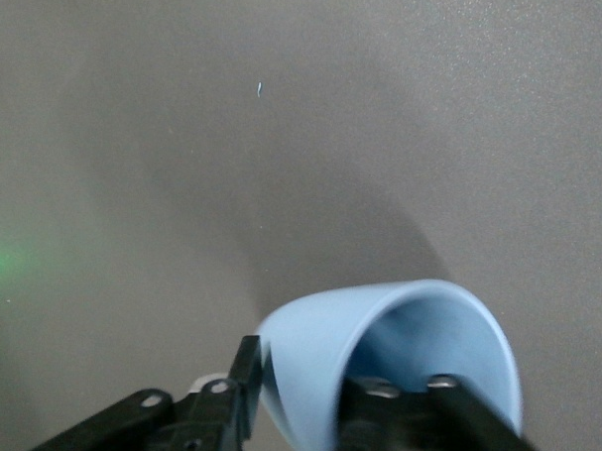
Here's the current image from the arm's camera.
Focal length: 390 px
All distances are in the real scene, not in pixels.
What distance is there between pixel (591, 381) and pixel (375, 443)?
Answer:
128mm.
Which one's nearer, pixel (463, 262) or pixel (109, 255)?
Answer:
Pixel (463, 262).
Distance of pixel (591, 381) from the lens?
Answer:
161mm.
